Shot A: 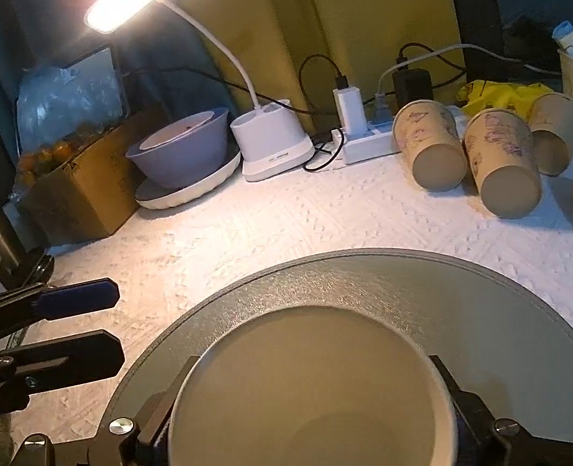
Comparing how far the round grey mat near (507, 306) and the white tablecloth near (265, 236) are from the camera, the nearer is the round grey mat.
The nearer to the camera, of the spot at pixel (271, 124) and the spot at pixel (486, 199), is the spot at pixel (486, 199).
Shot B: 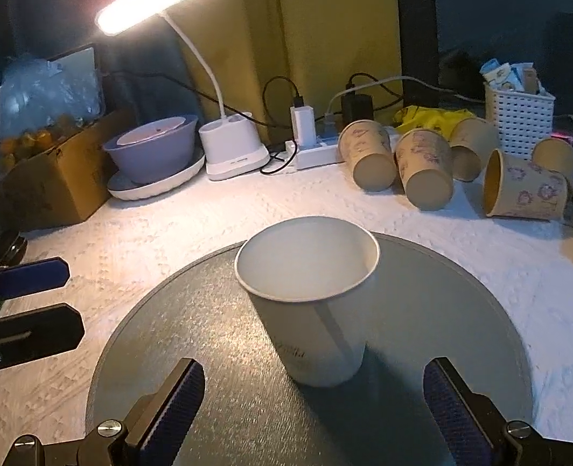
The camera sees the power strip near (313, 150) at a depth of 0.471 m.
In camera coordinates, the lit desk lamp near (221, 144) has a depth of 0.513 m.
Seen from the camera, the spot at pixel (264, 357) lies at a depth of 0.209 m.
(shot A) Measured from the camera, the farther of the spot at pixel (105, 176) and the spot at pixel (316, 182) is the spot at pixel (105, 176).
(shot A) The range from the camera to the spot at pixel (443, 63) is 0.360 m.
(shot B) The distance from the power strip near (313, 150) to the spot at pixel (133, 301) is 0.318 m.
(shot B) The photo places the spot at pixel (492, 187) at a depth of 0.310 m.
